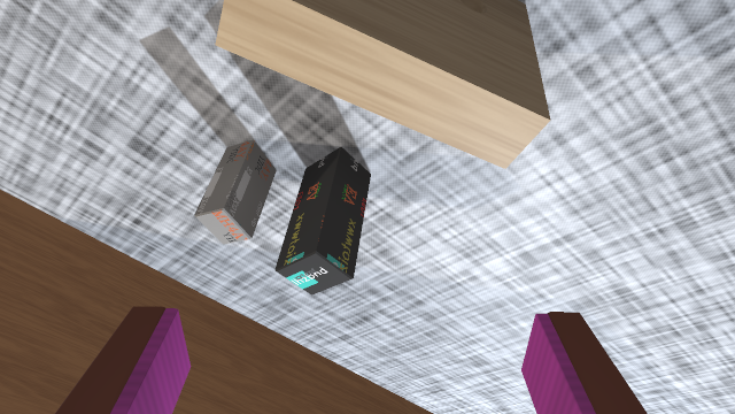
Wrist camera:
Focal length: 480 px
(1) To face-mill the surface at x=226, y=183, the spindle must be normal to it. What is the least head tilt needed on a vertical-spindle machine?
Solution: about 90°
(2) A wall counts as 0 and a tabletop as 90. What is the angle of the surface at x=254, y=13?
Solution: about 90°
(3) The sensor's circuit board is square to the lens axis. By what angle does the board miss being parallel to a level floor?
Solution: about 48°
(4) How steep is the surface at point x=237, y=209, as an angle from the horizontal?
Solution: about 90°
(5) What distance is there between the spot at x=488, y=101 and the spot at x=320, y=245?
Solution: about 11.7 centimetres
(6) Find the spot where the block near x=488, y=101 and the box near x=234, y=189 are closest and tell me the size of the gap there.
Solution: about 11.3 centimetres
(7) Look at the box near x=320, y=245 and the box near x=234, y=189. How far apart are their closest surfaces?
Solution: about 2.0 centimetres
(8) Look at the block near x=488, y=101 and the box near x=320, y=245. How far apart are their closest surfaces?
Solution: about 9.2 centimetres
